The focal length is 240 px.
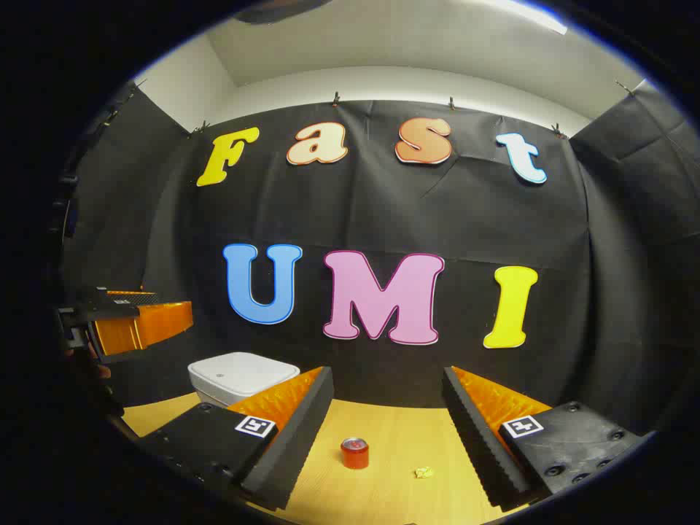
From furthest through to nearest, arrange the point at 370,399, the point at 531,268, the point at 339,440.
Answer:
the point at 370,399
the point at 531,268
the point at 339,440

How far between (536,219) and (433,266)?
42.0cm

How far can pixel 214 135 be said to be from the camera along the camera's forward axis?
0.807m

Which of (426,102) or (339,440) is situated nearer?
(339,440)

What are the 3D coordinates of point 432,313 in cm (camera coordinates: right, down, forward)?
(23.7, 17.1, 63.2)

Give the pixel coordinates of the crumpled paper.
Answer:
[424, 472]

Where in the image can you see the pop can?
(354, 453)

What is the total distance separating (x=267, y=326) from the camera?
0.735m

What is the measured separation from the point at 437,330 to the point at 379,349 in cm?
19.2

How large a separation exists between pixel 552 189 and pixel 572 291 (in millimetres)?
434

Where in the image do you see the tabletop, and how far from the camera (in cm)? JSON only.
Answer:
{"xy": [386, 437], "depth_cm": 51.7}

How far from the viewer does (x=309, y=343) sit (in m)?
0.717

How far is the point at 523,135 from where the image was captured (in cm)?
60.0

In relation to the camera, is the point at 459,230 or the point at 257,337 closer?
the point at 459,230

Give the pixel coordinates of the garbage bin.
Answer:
(242,373)

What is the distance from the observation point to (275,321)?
0.726m

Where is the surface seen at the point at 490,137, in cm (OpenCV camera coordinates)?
(50.1, -54.5, 63.0)

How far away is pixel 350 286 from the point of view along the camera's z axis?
26.72 inches

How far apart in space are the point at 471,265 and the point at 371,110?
2.501 ft

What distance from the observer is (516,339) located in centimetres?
57.3

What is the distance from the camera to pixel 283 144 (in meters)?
0.752
